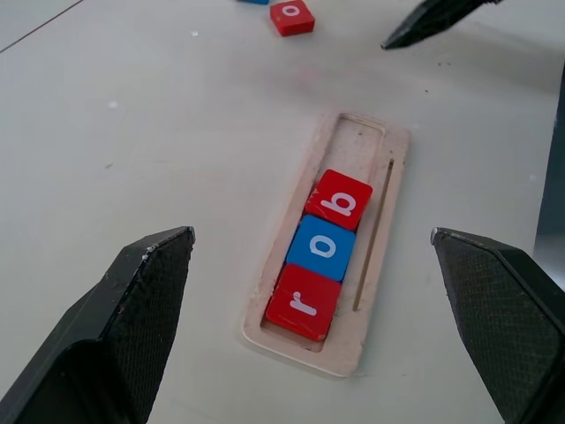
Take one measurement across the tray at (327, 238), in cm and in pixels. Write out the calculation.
Real span ≈ 5.9 cm
Opposite edges: (282, 223), (383, 257)
Apparent span = √((383 − 282)² + (257 − 223)²) = 107 px
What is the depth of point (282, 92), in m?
0.252
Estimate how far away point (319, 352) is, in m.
0.166
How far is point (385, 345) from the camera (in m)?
0.173
